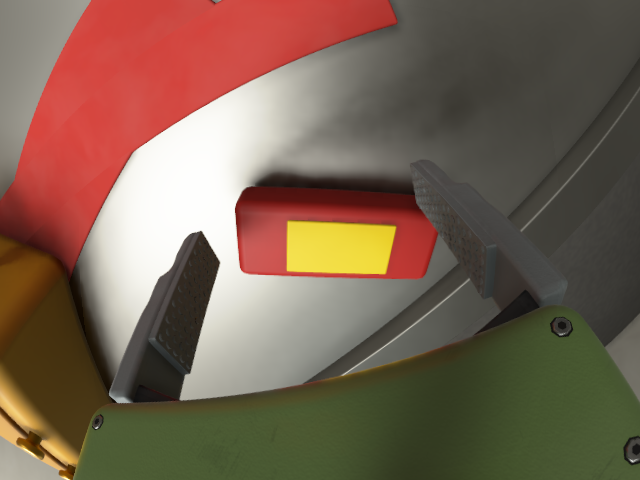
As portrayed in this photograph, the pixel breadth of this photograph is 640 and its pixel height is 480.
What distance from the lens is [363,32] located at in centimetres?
13.3

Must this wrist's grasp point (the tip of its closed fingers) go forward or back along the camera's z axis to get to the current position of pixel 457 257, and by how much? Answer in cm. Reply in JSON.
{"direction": "back", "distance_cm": 4.3}

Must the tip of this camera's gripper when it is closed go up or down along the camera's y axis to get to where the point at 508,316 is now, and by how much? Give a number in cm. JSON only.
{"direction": "down", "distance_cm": 2.9}

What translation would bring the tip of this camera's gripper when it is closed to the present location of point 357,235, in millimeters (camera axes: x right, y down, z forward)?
(26, 9, 22)

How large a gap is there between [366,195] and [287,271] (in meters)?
0.065

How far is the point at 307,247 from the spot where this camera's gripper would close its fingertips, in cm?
2.9

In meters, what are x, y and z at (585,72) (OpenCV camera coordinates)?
(0.191, -0.121, 0.138)

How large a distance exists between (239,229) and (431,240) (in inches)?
4.37

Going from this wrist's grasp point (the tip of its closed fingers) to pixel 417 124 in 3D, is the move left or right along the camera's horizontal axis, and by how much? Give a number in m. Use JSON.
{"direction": "right", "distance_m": 0.063}

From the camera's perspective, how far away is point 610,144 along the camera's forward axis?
0.147 meters

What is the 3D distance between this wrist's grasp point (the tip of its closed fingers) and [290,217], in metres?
0.020

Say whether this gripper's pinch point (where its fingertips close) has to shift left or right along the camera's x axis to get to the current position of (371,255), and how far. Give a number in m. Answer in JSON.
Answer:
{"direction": "right", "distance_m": 0.035}

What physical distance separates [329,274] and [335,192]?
4.9cm

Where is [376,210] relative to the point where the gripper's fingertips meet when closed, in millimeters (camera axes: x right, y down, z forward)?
(36, -5, 19)

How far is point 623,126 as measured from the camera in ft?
0.453

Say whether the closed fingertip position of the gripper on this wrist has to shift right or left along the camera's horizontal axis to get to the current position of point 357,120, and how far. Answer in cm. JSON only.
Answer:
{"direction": "right", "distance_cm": 2.7}

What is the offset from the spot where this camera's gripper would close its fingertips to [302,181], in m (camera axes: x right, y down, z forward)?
(-0.005, -0.024, 0.038)

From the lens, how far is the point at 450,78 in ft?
0.493

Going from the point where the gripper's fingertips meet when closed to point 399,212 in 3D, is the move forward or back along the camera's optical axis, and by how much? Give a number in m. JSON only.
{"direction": "forward", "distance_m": 0.020}

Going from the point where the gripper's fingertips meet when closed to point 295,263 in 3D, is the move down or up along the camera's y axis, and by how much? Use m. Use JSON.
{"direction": "down", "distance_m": 0.025}
